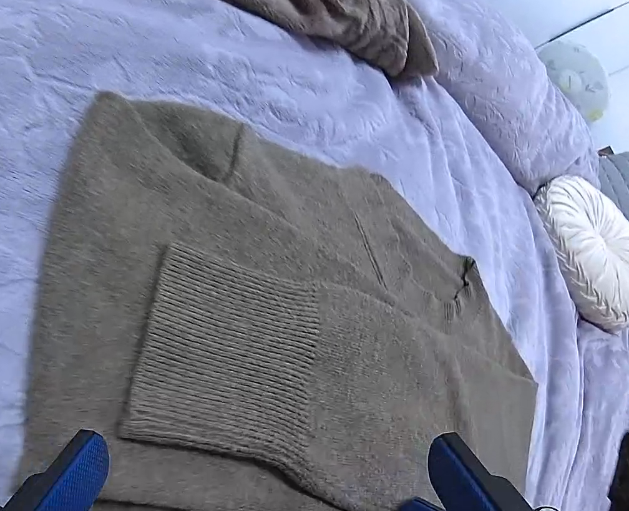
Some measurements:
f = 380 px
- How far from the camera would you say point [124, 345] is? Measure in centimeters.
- I'd estimate 11.9 cm.
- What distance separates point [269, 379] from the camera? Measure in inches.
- It's roughly 6.0 in from the lens.
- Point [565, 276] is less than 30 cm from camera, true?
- No
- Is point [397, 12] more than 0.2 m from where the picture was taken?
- Yes
